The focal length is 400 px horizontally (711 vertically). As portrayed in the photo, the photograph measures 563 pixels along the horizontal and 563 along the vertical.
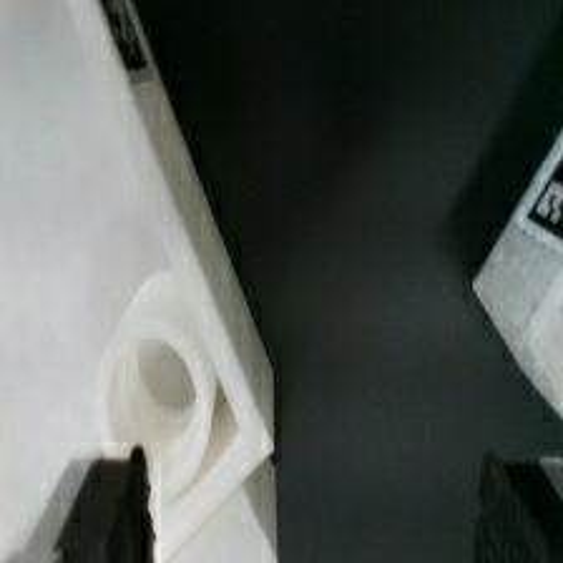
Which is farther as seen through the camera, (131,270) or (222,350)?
(131,270)

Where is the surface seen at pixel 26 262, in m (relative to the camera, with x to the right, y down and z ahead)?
(-0.088, -0.003, 0.135)

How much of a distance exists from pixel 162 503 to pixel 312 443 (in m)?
0.058

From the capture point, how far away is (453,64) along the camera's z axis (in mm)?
135

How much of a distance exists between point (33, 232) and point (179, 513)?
0.072 m

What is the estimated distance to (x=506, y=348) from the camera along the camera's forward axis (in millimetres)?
154

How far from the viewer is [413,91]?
0.136m

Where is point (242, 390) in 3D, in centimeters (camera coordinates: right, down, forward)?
(-1.3, 1.9, 11.5)

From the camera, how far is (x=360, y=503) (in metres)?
0.161

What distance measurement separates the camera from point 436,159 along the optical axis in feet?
0.460

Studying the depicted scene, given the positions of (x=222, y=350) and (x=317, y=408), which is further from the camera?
(x=317, y=408)

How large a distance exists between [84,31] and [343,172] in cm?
8.2

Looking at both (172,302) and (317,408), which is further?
(317,408)

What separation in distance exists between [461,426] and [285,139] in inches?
3.73

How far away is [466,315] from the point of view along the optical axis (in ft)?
0.494

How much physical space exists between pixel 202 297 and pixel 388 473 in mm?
91

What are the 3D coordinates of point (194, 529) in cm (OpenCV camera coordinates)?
(-2.8, 4.4, 12.3)

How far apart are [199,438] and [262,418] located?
0.020m

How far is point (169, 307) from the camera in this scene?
0.118 metres

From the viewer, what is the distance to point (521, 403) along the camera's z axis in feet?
0.519

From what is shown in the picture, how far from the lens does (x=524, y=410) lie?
6.26 inches
